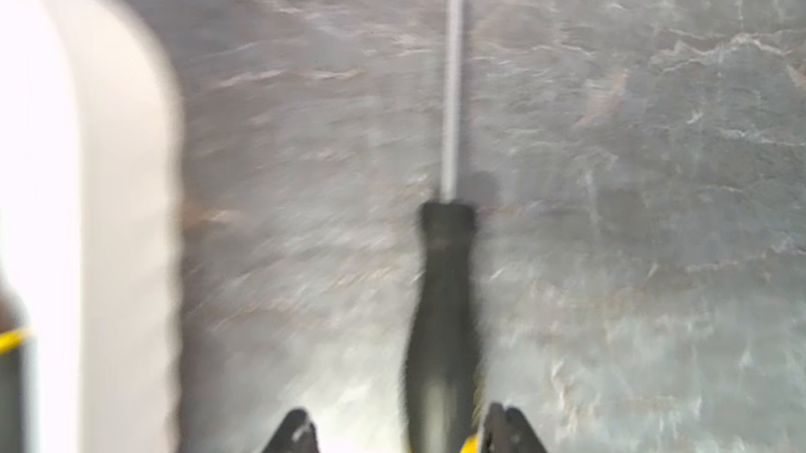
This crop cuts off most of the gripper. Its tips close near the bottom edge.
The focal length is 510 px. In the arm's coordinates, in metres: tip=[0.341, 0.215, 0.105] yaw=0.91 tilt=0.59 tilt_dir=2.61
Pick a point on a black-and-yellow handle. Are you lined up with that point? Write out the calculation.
Black-and-yellow handle: at (442, 360)
Going straight down, the gripper lands at: (416, 354)
Error right in the picture: about 0.008 m
Error up in the picture: about -0.001 m
Picture right, in the arm's axes = (cos(yaw), sin(yaw)) = (cos(0.91), sin(0.91)) = (0.614, 0.790)
Picture up, in the arm's axes = (-sin(yaw), cos(yaw)) = (-0.790, 0.614)
Move = error right * picture right + error up * picture up = 0.008 * (0.614, 0.790) + (-0.001) * (-0.790, 0.614) = (0.006, 0.006) m
Goal = tip + move = (0.341, 0.215) + (0.006, 0.006) = (0.347, 0.221) m
Distance to move = sqrt(0.006^2 + 0.006^2) = 0.008 m
Lined up (within 0.02 m)? 0.008 < 0.02, so yes
